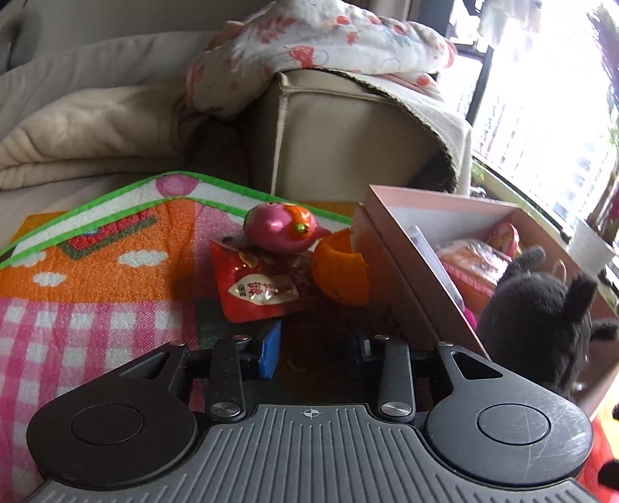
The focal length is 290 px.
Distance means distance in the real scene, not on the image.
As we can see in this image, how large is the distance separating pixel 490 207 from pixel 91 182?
559mm

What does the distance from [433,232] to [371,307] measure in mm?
96

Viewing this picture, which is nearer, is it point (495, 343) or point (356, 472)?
point (356, 472)

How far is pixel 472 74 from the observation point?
1975mm

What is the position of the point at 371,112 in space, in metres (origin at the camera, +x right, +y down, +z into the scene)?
(0.061, -0.144, 0.264)

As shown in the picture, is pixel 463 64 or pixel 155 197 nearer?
pixel 155 197

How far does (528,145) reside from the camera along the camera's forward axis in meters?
1.664

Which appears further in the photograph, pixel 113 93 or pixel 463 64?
pixel 463 64

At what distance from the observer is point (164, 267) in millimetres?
191

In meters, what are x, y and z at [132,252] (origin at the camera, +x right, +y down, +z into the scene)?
(-0.138, -0.002, 0.195)

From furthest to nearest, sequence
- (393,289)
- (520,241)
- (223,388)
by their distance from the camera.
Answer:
(520,241) > (393,289) > (223,388)

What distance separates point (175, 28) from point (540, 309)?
1.052 metres

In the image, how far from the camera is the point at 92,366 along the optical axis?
0.394 ft

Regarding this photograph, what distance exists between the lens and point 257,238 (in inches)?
6.98

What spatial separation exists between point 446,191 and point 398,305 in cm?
20.2

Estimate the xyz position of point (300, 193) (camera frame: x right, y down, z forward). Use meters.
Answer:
(-0.010, -0.067, 0.308)

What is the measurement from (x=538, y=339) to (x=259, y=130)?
342 millimetres

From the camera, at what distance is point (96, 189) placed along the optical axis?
0.360 metres

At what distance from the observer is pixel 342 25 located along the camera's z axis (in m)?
0.282

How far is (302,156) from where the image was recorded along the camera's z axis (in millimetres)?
282

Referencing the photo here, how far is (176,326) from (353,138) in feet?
0.779

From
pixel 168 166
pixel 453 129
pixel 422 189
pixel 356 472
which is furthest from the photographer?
pixel 168 166

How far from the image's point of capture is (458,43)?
190.6 cm
